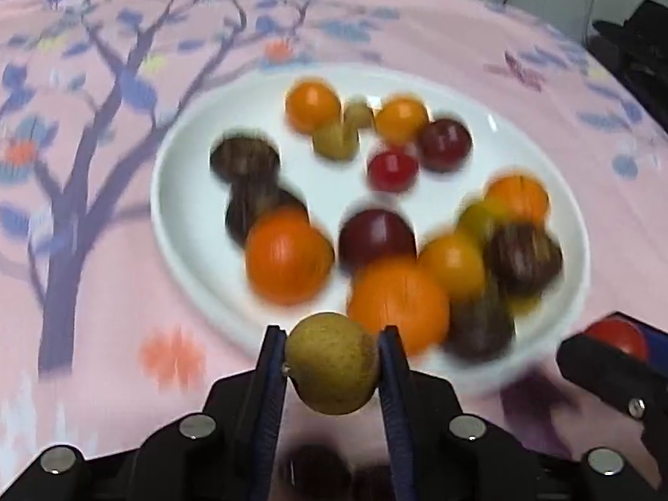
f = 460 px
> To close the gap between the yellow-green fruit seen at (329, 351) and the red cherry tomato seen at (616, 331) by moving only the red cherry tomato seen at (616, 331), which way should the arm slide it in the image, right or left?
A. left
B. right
A. left
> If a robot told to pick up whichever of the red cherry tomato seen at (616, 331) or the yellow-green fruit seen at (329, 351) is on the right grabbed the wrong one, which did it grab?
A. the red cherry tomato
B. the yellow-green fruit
B. the yellow-green fruit
